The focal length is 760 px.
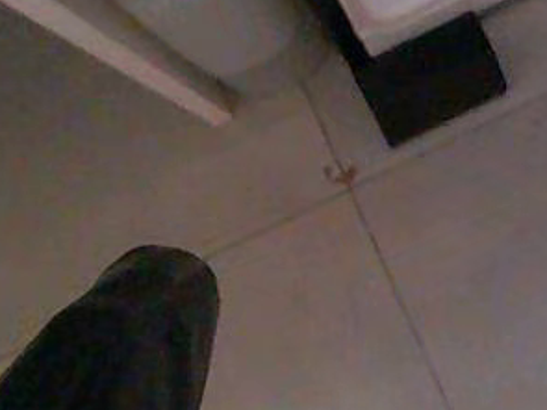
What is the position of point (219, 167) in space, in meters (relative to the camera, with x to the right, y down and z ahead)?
(-0.045, -0.032, 0.681)

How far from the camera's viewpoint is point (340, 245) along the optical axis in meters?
0.65

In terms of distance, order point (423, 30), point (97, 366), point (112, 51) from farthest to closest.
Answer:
point (423, 30) > point (112, 51) > point (97, 366)

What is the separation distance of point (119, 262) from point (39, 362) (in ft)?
0.08

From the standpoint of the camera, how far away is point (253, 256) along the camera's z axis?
665 mm

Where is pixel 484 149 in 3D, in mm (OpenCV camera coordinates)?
(176, -47, 616)

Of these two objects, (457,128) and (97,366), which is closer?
(97,366)

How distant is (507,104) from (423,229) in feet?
0.41

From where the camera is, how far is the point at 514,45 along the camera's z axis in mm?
613

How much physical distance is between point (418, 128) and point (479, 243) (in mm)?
109

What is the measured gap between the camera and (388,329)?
0.63m

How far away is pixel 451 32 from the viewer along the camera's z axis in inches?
23.65

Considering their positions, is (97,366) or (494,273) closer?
(97,366)

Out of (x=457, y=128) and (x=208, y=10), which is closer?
(x=208, y=10)

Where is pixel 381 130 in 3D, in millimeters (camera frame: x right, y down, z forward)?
(92, -63, 641)

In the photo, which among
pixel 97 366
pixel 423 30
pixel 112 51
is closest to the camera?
pixel 97 366

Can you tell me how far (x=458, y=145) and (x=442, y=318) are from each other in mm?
145

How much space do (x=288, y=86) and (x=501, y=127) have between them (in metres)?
0.19

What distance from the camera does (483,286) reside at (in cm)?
60.7

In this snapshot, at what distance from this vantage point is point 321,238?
2.132ft

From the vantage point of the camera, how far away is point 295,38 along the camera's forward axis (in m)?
0.59

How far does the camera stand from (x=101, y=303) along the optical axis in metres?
0.09

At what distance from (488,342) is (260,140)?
0.26 meters
